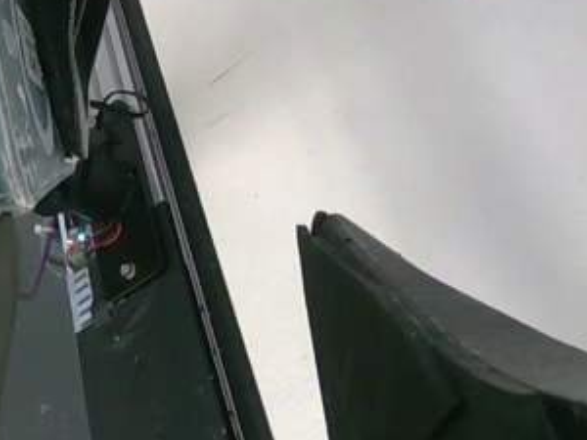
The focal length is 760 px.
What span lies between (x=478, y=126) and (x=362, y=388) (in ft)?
1.413

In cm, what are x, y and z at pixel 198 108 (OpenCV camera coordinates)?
(-8.5, -9.9, 67.0)

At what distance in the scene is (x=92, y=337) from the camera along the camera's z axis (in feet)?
2.145

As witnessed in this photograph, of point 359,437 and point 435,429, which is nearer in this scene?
point 435,429

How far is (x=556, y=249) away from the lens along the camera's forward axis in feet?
1.554

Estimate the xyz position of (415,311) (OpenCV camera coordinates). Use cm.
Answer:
(1.4, 1.1, 9.8)

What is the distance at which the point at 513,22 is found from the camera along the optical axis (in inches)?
20.84

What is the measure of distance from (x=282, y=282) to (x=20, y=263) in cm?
31.8

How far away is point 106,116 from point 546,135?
0.405 meters

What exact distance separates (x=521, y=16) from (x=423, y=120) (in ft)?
0.307

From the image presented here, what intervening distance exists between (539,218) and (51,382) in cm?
42.6

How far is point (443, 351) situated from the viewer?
87 mm

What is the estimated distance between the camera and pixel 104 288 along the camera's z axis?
658 mm

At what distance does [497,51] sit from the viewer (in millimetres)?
529

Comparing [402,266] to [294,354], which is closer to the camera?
[402,266]

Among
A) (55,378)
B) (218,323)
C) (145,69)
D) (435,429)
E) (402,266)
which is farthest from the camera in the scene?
(145,69)

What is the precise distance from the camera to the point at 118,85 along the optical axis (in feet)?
2.425

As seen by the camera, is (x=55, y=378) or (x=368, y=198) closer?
(x=368, y=198)

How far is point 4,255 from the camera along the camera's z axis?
0.423 ft

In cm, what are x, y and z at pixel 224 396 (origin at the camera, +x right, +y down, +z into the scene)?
(-5.3, 12.8, 57.2)

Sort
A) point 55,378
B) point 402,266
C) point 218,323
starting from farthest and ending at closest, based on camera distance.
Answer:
point 55,378 > point 218,323 > point 402,266

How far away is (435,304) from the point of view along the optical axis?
102 millimetres

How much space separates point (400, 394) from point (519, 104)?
1.455ft
